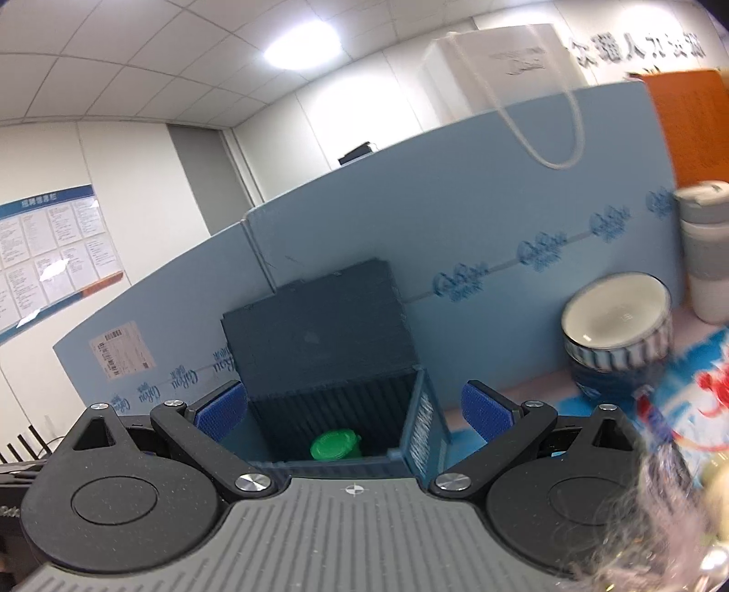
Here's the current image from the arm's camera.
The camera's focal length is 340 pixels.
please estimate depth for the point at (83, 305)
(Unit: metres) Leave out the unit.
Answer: 1.677
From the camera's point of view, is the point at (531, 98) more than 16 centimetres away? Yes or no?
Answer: yes
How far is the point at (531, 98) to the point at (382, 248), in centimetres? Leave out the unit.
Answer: 20.6
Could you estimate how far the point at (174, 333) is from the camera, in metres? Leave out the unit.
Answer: 0.394
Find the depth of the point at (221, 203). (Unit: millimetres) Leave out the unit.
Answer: 3361
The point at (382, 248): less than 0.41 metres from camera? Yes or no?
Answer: yes
